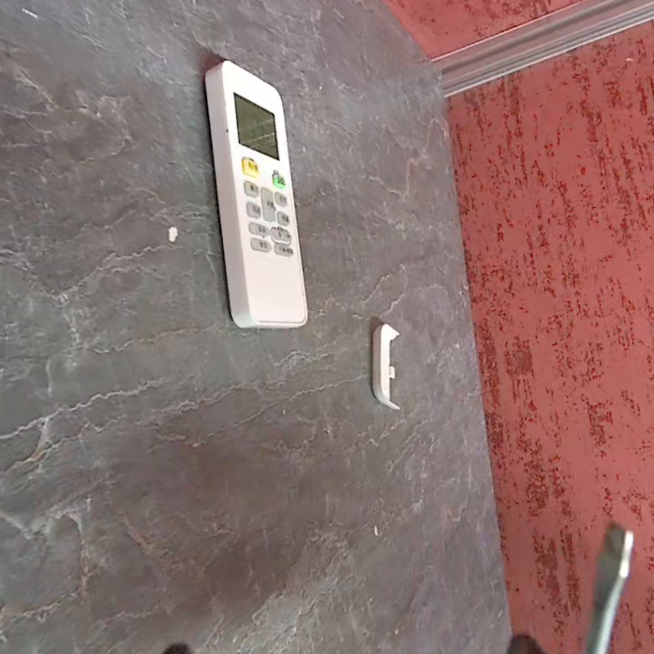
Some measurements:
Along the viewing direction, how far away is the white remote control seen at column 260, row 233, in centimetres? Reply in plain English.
Relative to the camera, the white remote control seen at column 260, row 233 sits at a depth of 33.0 centimetres.

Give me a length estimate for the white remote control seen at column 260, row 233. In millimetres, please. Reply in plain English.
In the real world, the longest dimension of the white remote control seen at column 260, row 233 is about 131 millimetres.

